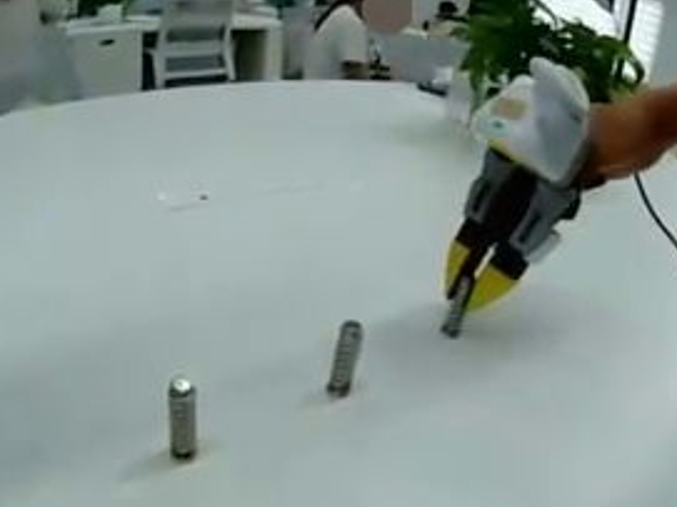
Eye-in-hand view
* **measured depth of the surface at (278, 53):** 3267 mm
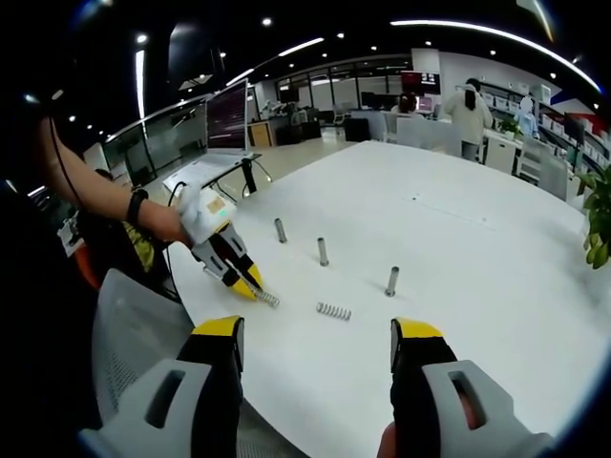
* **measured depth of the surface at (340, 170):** 754 mm
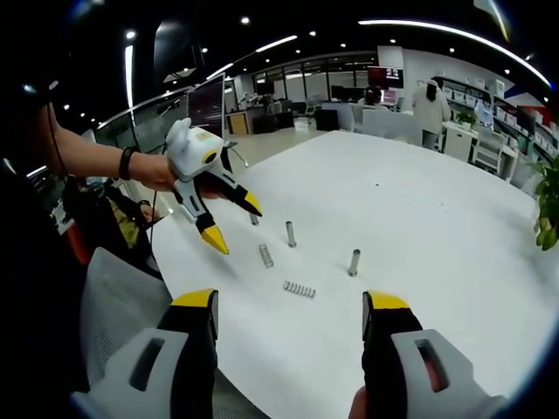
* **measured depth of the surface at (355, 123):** 2132 mm
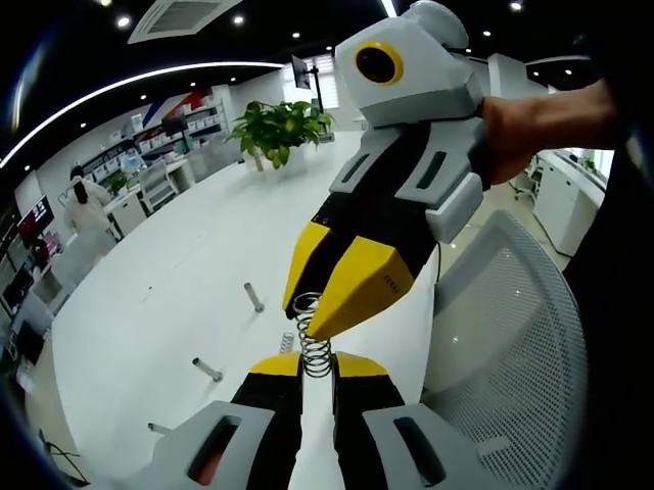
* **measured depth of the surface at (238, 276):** 404 mm
